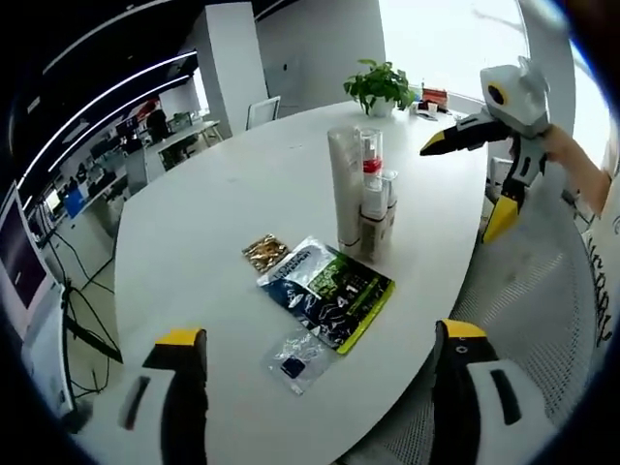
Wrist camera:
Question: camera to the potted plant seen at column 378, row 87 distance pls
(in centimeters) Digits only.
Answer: 78.9

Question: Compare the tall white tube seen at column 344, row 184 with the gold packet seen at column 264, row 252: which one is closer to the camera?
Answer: tall white tube

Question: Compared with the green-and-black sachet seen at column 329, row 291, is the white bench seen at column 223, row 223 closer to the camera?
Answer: No.

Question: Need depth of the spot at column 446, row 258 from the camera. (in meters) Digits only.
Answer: 0.266

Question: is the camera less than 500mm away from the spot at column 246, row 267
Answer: Yes.

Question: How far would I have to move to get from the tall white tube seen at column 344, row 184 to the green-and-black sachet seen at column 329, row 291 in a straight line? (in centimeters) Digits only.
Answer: 13.6

